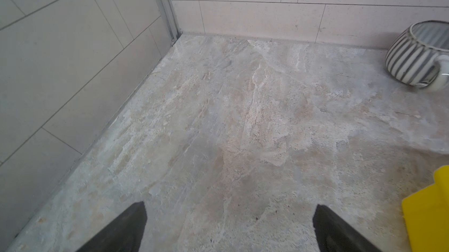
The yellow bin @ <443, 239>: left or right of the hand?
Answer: Right, I think.
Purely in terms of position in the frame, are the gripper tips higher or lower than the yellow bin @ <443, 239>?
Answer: In the frame, the gripper tips appear higher than the yellow bin @ <443, 239>.
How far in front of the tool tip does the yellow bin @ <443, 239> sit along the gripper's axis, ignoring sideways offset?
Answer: Around 0.9 inches to go.
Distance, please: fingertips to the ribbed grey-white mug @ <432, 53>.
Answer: Close to 13.8 inches.
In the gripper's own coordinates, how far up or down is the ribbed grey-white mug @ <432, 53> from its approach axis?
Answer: Shift 1.2 inches up.
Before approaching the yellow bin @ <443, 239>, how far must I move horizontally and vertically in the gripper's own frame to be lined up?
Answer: It's 7.0 inches right and 3.0 inches down.
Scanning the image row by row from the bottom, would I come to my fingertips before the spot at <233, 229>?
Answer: No.
